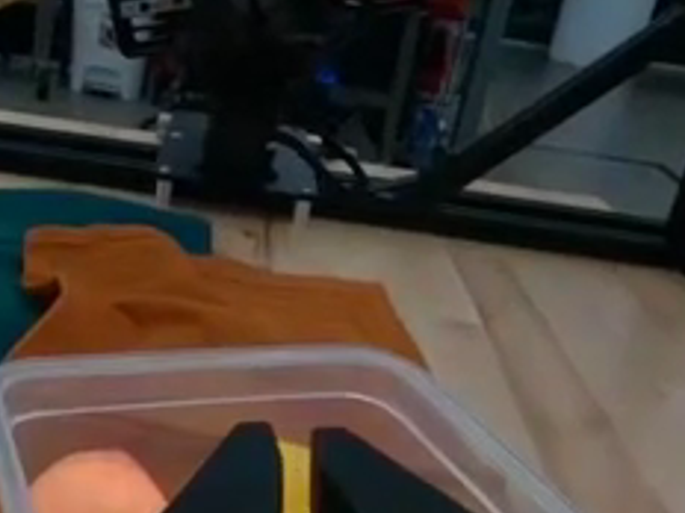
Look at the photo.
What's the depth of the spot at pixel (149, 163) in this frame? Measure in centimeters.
It's about 75.1 centimeters away.

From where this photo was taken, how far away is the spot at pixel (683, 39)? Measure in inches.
Estimated at 28.6 inches.

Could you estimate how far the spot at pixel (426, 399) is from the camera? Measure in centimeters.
Estimated at 36.1 centimeters.

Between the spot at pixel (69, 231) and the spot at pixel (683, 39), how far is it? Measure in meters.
It's about 0.457 meters.

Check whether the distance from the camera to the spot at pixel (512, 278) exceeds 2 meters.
No

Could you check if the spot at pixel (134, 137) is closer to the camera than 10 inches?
No

